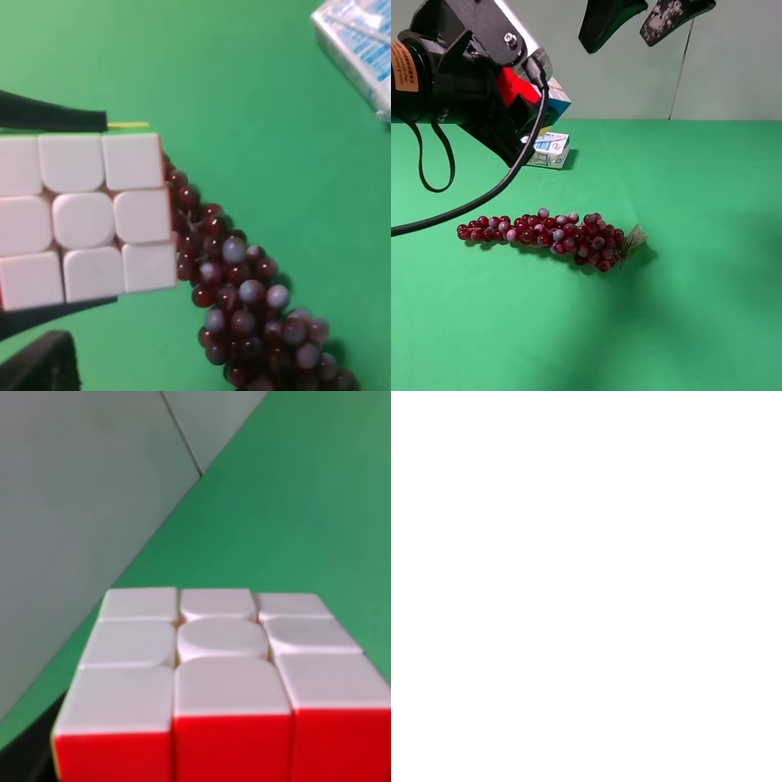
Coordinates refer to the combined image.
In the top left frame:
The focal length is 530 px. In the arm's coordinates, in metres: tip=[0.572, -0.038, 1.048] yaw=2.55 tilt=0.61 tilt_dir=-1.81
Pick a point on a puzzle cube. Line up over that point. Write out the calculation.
Puzzle cube: pixel (77, 216)
Where the gripper would land: (359, 322)
Gap right in the picture ≈ -0.074 m
Gap up in the picture ≈ 0.040 m
Picture right, in the arm's axes = (cos(yaw), sin(yaw)) = (cos(2.55), sin(2.55)) = (-0.830, 0.558)
Picture up, in the arm's axes = (-sin(yaw), cos(yaw)) = (-0.558, -0.830)
Move = gap right * picture right + gap up * picture up = -0.074 * (-0.830, 0.558) + 0.040 * (-0.558, -0.830) = (0.039, -0.074) m
Goal = tip + move = (0.572, -0.038) + (0.039, -0.074) = (0.611, -0.112) m
Length of the move = sqrt(0.039^2 + (-0.074)^2) = 0.084 m
Lined up before moving (within 0.02 m)? 0.084 >= 0.02, so no
